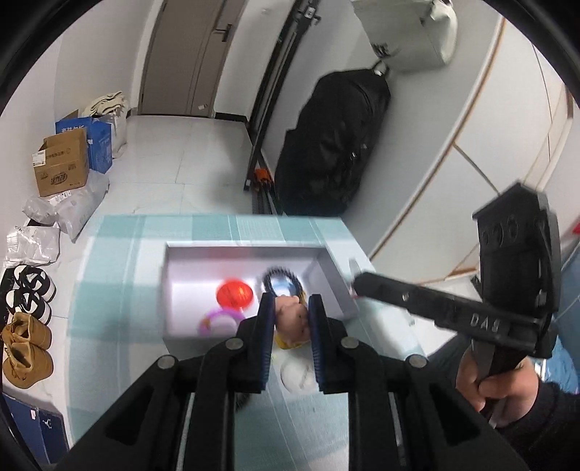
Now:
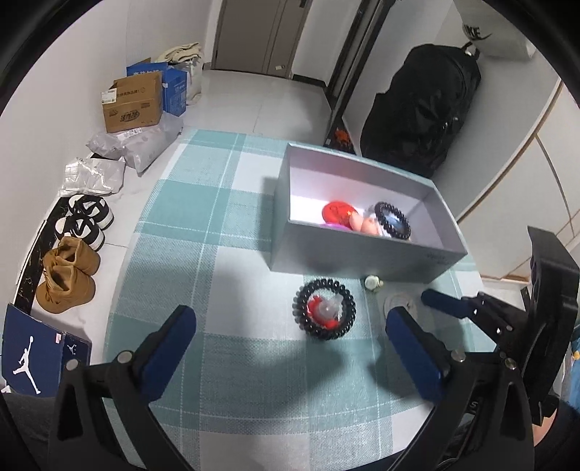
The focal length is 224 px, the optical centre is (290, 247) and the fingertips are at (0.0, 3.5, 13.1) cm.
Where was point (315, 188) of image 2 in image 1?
[202, 275]
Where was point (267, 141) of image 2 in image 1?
[164, 221]
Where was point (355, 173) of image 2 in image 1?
[239, 253]
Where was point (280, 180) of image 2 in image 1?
[162, 286]
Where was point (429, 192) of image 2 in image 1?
[320, 251]
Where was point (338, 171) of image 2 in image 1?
[219, 256]
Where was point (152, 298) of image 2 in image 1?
[91, 392]
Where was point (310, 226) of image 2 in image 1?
[186, 337]
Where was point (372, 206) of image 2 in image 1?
[264, 275]
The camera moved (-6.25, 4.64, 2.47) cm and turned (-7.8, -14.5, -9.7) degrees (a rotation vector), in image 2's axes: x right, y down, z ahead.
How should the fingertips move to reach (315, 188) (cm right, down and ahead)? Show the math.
Same point in image 1: (202, 275)
Lens distortion: too large to triangulate
Depth: about 23.3 cm
Right of the camera: about 2.8 cm
Down from the camera: about -6.3 cm
From the fingertips = (right, down, depth) - fingertips = (2.8, -6.3, 23.3) - (0.0, 3.5, 13.1) = (2.8, -9.8, 10.2) cm
Between the fingers? no
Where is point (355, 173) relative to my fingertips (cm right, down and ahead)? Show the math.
Same point in image 1: (239, 253)
Lens distortion: too large to triangulate
Depth: about 21.6 cm
Right of the camera: about 6.7 cm
Down from the camera: about -7.6 cm
From the fingertips = (right, down, depth) - fingertips = (6.7, -7.6, 21.6) - (0.0, 3.5, 13.1) = (6.7, -11.1, 8.5) cm
Between the fingers? no
